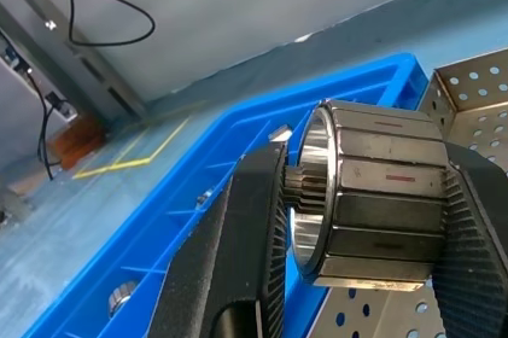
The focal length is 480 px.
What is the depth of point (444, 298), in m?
0.08
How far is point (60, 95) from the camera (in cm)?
116.0
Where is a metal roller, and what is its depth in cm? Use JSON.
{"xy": [365, 185], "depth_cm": 8.0}
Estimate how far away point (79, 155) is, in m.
1.02
